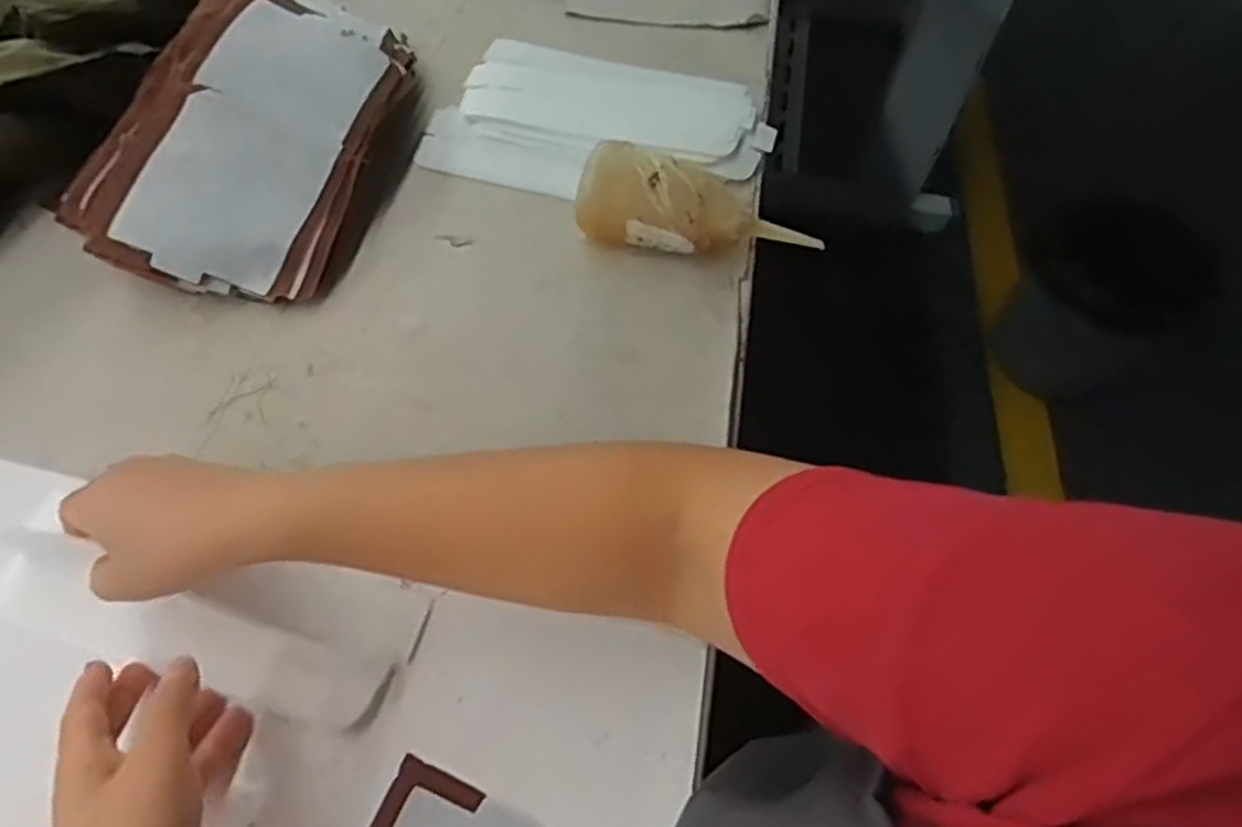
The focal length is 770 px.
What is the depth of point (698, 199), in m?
0.498
